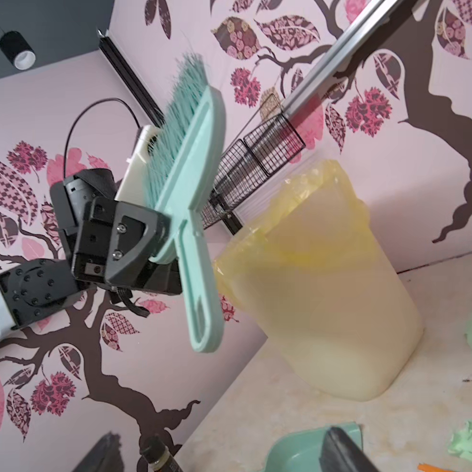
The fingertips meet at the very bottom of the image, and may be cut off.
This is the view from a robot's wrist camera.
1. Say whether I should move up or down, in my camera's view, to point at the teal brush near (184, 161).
up
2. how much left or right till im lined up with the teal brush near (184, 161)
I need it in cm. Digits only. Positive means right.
-2.2
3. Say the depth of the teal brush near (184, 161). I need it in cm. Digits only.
21.9
